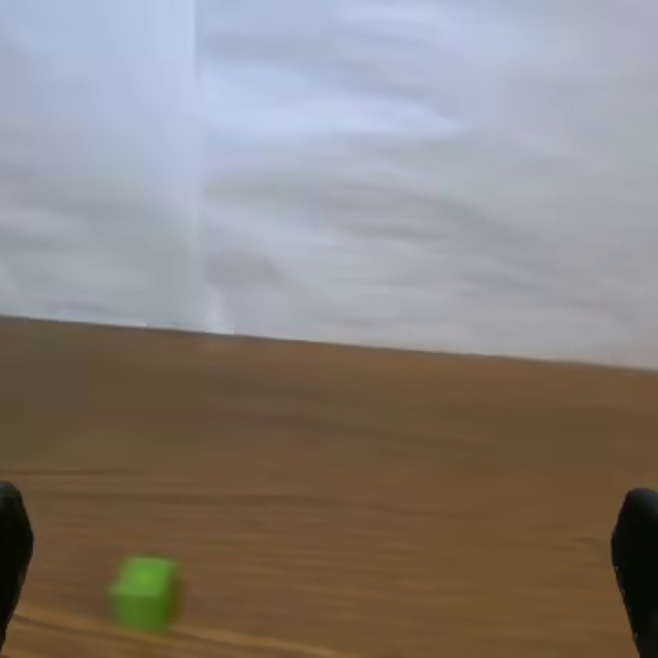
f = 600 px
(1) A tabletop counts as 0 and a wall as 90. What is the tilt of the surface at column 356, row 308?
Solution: Roughly 90°.
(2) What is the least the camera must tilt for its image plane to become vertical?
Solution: Roughly 24°.
